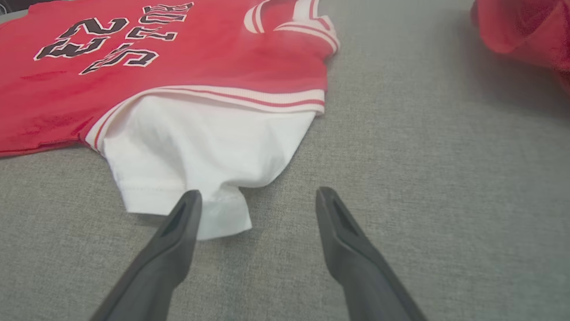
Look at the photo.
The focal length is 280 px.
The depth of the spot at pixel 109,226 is 149mm.
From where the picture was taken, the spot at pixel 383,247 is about 135mm away.
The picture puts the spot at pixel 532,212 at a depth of 142mm.
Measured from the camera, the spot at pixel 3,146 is 187mm away.
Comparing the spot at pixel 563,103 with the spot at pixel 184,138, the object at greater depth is the spot at pixel 563,103.
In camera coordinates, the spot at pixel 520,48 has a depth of 159mm.
